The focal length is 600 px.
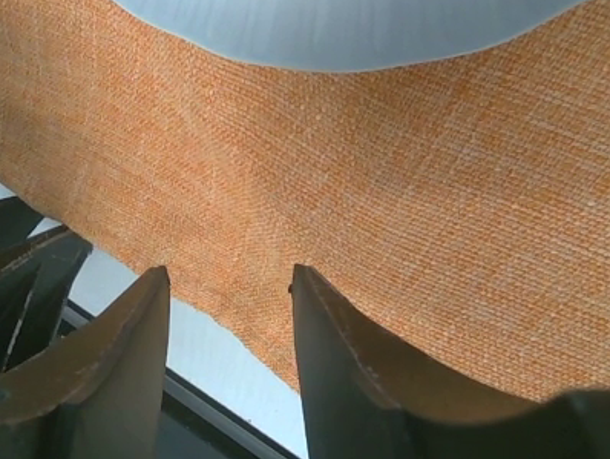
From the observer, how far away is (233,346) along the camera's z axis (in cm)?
27.0

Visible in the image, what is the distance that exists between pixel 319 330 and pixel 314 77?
89 millimetres

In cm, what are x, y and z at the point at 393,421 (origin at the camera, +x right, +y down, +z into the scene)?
(0.9, 1.9, 6.2)

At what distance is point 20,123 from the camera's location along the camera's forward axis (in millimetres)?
256

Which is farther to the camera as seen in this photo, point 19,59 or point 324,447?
point 19,59

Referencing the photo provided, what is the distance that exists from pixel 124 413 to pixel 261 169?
0.123 meters

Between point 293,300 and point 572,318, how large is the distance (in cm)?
8.5

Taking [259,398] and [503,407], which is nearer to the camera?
[503,407]

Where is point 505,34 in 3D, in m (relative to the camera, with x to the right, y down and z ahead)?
(0.036, -0.036, 0.113)

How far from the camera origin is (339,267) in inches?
7.95

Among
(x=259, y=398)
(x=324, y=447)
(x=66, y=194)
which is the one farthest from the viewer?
(x=259, y=398)

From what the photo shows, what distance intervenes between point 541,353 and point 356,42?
0.114 metres

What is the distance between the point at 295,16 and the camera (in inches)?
5.23

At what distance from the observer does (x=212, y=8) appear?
0.141 m

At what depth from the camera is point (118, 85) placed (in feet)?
0.705

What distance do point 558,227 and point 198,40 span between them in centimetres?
10.7

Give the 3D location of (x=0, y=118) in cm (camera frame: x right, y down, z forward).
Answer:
(-14.1, -5.1, 26.1)

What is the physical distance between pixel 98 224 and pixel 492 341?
0.550 feet

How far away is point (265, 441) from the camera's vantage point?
30.0 cm

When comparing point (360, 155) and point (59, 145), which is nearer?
point (360, 155)

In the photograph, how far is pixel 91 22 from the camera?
207 millimetres

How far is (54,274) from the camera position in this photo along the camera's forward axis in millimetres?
258

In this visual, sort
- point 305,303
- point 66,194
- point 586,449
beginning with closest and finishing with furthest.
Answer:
point 586,449 → point 305,303 → point 66,194
